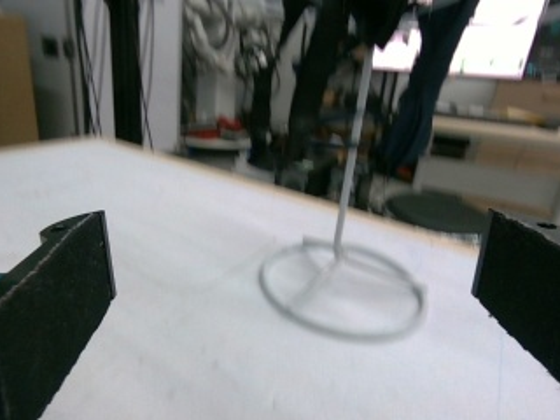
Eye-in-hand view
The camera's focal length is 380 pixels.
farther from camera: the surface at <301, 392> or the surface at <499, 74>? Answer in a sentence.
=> The surface at <499, 74>, it's more distant.
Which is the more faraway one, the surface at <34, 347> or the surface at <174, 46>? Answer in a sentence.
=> The surface at <174, 46> is farther.
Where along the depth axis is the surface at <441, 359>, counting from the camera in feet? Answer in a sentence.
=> It's 0.8 ft away.
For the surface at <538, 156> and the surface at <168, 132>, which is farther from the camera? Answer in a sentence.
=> The surface at <168, 132> is farther.
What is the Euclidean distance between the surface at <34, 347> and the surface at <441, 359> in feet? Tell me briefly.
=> Roughly 0.8 ft.
